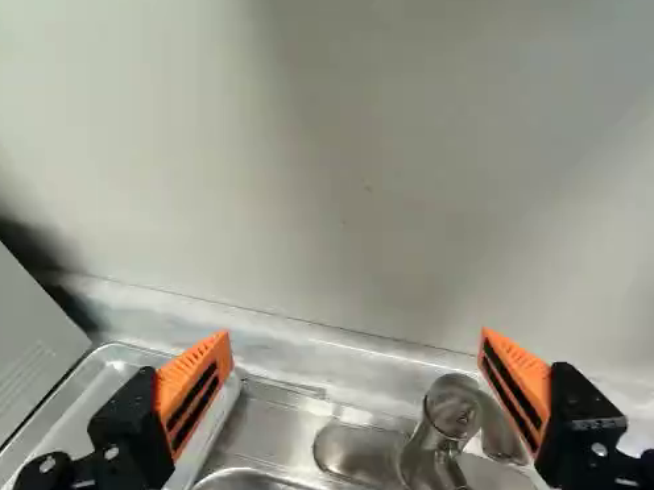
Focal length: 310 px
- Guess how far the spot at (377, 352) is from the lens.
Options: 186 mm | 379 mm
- 379 mm
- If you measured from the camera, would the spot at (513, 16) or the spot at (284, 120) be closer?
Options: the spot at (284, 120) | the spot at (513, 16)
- the spot at (513, 16)
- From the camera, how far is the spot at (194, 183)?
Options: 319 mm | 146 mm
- 319 mm
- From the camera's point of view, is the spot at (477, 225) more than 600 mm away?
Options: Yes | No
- No
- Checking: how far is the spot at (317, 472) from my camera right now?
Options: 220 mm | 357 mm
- 357 mm
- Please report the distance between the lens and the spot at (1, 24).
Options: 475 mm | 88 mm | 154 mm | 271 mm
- 271 mm
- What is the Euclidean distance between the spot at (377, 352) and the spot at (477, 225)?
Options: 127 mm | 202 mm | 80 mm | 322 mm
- 202 mm
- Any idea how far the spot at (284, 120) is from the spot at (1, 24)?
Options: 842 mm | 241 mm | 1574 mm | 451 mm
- 241 mm
